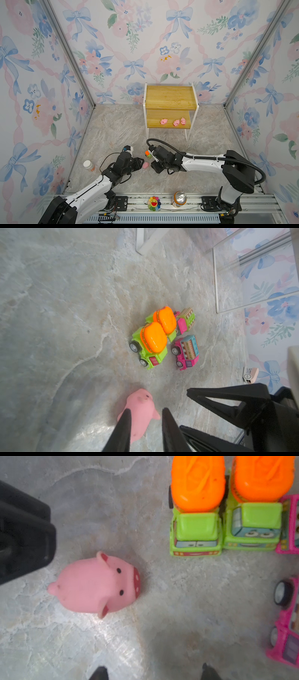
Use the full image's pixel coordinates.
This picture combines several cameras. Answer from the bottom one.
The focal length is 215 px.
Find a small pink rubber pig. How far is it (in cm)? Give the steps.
Position in the image: (93, 584)
Endpoints: (60, 603), (135, 567)
Apparent size = sqrt((135 - 60)^2 + (603 - 567)^2) = 83 px
Physical size ≈ 4.6 cm
Distance from the camera = focal length * physical size / apparent size = 215 * 4.6 / 83 = 11.9 cm
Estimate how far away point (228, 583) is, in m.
0.127
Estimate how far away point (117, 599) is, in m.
0.117
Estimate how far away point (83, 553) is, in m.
0.144
